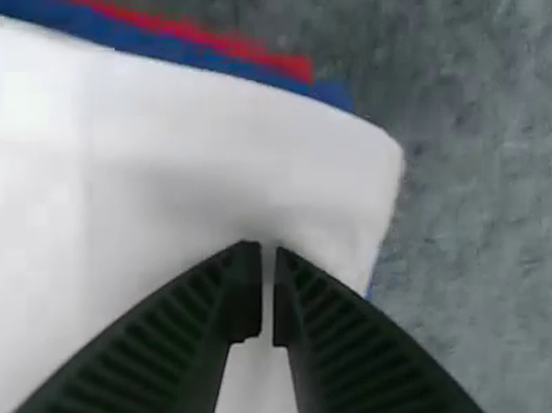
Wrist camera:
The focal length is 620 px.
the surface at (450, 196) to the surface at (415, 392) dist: 11 cm
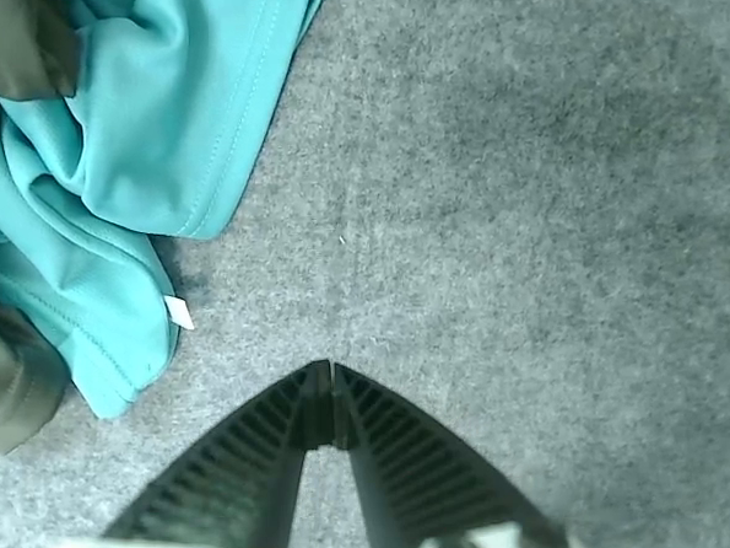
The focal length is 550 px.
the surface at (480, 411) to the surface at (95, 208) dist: 17 cm
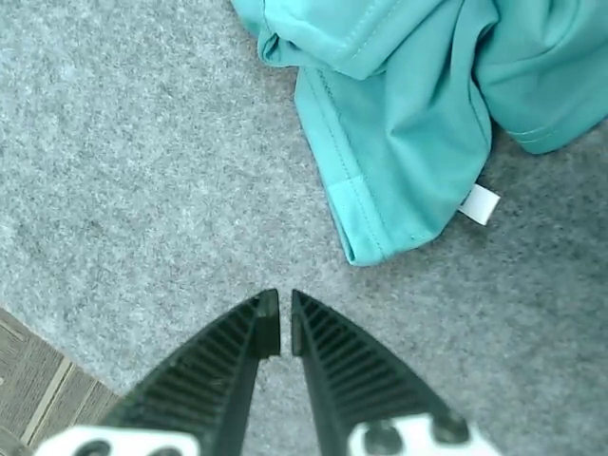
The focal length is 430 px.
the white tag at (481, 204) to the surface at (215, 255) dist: 13 cm
